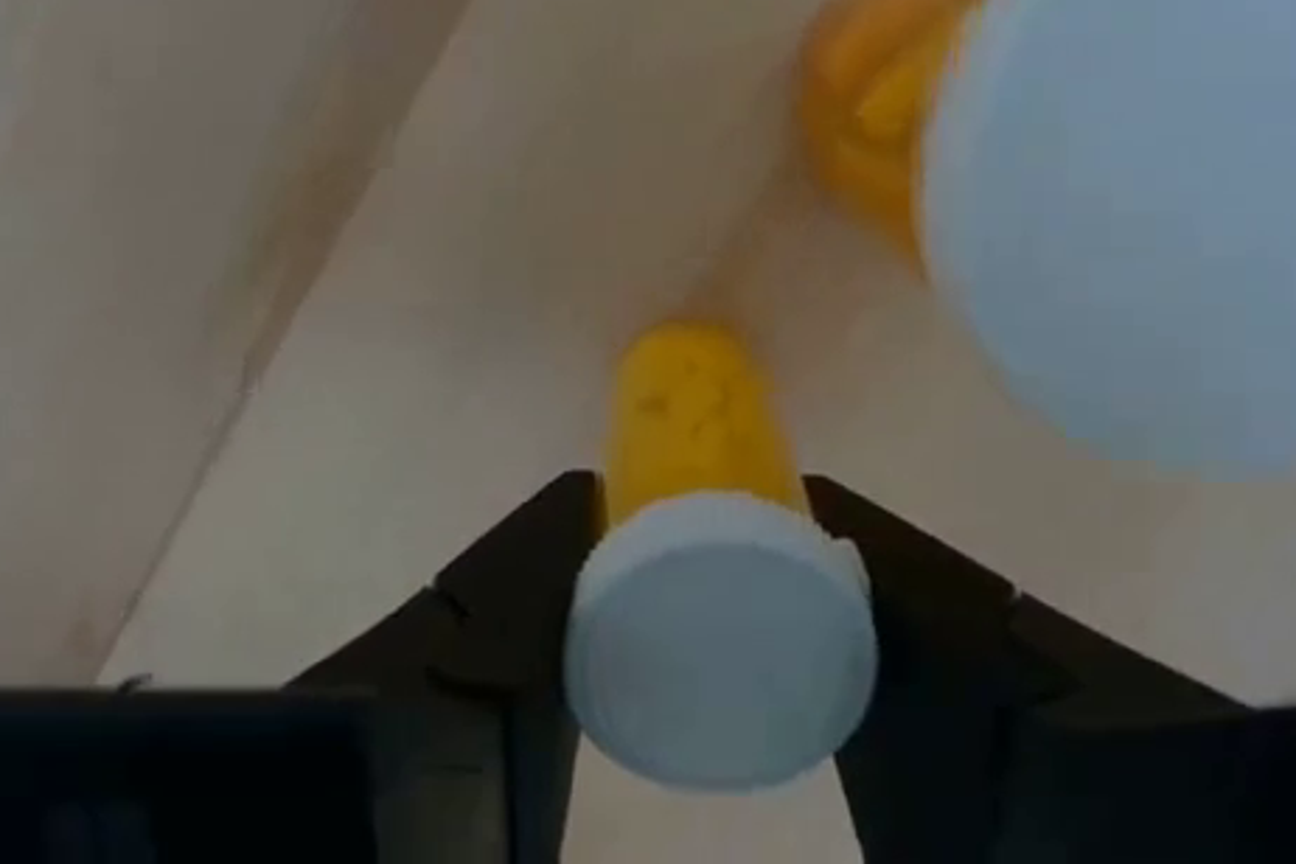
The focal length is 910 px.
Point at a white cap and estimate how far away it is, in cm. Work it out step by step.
Location: (719, 626)
Opposite edges: (572, 623), (875, 661)
Apparent size = √((875 − 572)² + (661 − 623)²) = 305 px
True size ≈ 2.4 cm
Depth = focal length × true size / apparent size = 910 × 2.4 / 305 = 7.2 cm
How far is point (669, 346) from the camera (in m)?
0.124
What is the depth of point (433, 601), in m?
0.072
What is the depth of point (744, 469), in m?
0.088
